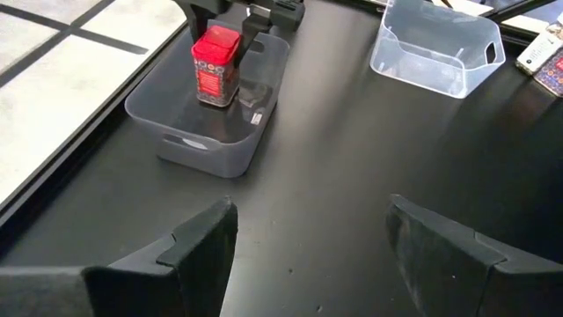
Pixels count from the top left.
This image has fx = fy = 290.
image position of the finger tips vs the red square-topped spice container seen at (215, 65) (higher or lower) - Lower.
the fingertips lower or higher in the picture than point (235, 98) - Lower.
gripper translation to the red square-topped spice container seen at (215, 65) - Left by 0.095 meters, up by 0.047 meters, forward by 0.270 meters.
